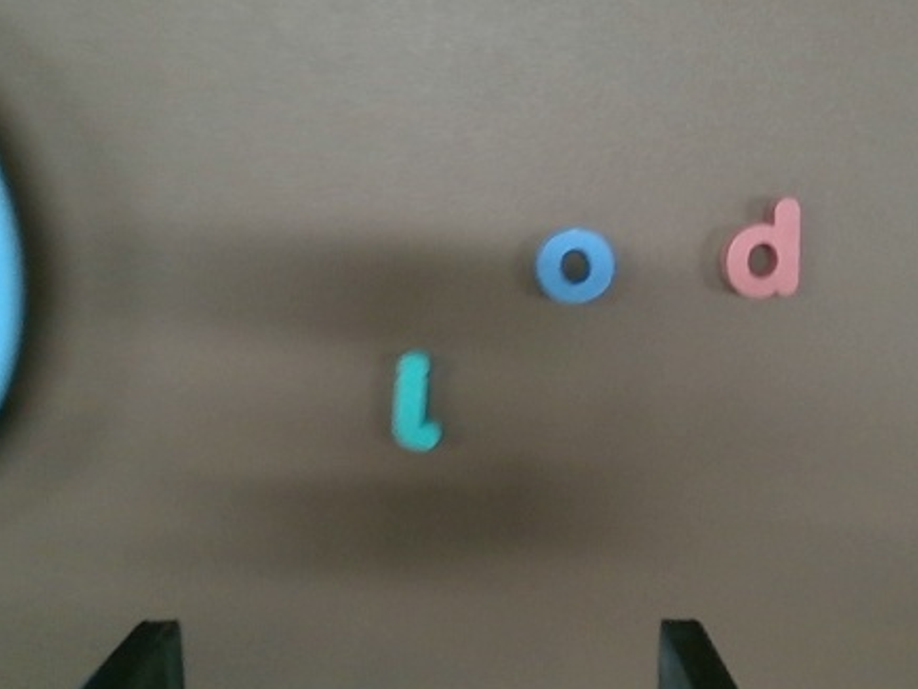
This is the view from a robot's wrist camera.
[request] Hey, if I nudge the gripper 200 mm forward, are the fingertips going to end up short of the pink letter?
[reply] no
[request] which direction does the pink letter need to go to line up with the gripper, right or left as seen in the picture?
[reply] left
